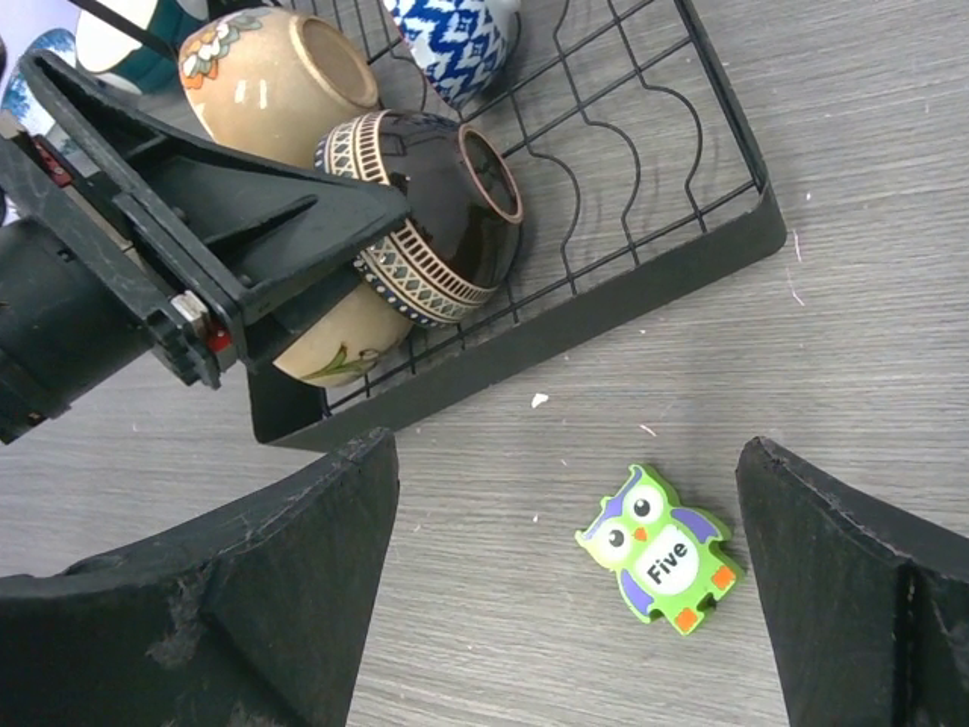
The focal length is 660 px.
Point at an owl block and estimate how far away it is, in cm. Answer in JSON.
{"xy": [651, 538], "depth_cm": 29.8}
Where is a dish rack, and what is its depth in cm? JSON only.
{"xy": [607, 114], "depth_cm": 34.7}
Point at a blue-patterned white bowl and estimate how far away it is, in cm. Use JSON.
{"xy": [461, 31], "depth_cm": 32.7}
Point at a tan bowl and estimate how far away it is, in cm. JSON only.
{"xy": [273, 68], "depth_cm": 34.6}
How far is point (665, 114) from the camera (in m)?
0.333
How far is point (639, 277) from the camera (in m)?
0.276
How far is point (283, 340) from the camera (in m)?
0.271
